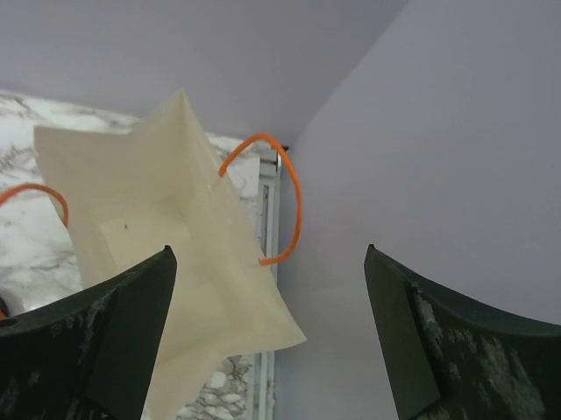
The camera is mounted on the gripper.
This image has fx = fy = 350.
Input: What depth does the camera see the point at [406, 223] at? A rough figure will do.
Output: 29 centimetres
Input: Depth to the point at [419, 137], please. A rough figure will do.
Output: 28 centimetres
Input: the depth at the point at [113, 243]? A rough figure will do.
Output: 47 centimetres
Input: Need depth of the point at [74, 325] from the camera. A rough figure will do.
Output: 8 centimetres
